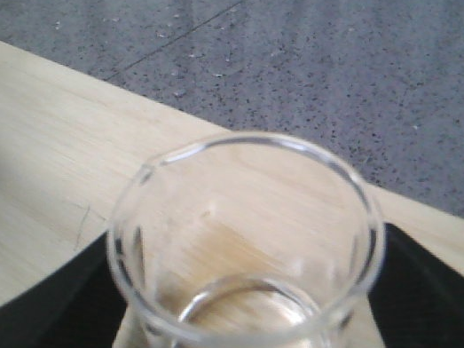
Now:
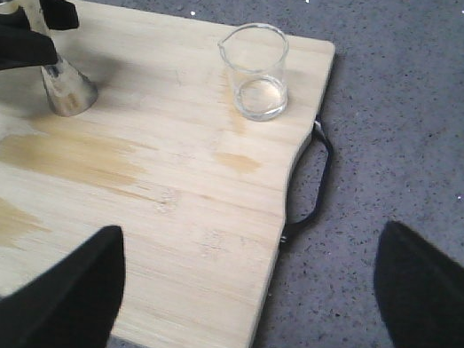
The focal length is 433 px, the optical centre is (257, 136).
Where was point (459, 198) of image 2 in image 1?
out of view
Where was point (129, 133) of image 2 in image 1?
out of view
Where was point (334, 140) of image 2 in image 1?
out of view
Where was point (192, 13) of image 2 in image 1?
[196, 106]
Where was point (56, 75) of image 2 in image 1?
out of view
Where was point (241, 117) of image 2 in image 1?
out of view
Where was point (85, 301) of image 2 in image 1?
on the gripper
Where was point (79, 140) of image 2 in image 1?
out of view
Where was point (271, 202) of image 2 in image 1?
out of view
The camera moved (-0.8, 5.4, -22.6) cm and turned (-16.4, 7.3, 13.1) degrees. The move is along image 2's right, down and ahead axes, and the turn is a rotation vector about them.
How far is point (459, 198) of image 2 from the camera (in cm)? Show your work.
In image 1: out of view, so can't triangulate
Estimated depth: about 31.3 cm
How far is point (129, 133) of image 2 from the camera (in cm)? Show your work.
In image 1: out of view, so can't triangulate
Estimated depth: about 34.3 cm
